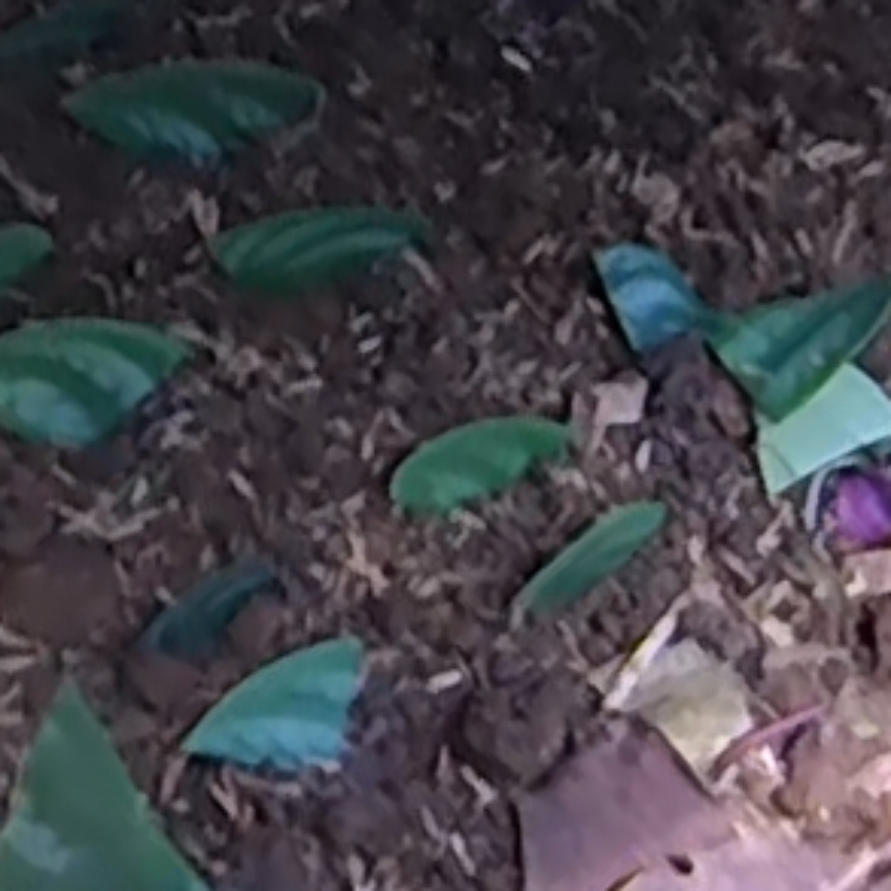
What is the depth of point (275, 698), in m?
0.316
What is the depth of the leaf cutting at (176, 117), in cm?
38.9
